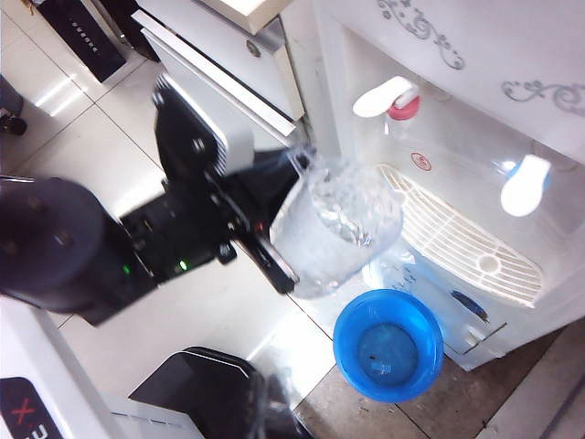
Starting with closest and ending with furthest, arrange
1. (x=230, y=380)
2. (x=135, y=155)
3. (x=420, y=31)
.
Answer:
(x=420, y=31) → (x=230, y=380) → (x=135, y=155)

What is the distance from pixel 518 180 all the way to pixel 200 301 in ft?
3.345

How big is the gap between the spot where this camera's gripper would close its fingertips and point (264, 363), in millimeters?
1008

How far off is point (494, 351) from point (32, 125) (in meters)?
1.778

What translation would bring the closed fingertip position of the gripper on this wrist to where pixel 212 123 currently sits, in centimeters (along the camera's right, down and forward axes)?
(-3.6, -8.7, 12.4)

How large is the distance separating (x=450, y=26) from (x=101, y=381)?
1207mm

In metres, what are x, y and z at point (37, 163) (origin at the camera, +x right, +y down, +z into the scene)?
(-0.973, -0.205, 1.559)

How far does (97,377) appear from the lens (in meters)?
1.125

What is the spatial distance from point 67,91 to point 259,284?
4.016 ft

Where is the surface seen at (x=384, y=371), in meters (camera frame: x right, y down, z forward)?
(0.186, 0.330, 0.897)

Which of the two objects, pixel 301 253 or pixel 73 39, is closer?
pixel 301 253

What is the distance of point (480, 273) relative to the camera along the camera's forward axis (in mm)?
437

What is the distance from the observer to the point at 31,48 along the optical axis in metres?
1.857

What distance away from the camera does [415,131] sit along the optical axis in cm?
40.2

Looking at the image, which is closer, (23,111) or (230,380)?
(230,380)

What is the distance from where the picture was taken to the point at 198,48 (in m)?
0.697

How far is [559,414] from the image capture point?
2.839ft

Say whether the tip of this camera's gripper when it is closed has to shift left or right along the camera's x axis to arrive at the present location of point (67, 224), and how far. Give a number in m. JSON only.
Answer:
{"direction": "left", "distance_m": 0.106}

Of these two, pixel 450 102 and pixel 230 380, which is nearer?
pixel 450 102

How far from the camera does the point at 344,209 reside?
0.264 metres

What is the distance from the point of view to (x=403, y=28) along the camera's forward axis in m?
0.257

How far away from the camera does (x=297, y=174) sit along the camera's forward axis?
0.309 m

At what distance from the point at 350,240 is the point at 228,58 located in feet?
1.481

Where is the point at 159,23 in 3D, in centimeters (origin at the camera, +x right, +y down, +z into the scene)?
(-25.4, -35.8, 76.8)

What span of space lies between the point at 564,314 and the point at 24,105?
198.2cm

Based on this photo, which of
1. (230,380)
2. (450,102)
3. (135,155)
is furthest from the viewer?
(135,155)

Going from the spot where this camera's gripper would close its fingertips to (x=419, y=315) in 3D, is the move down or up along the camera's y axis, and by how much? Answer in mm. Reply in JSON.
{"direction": "down", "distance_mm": 150}
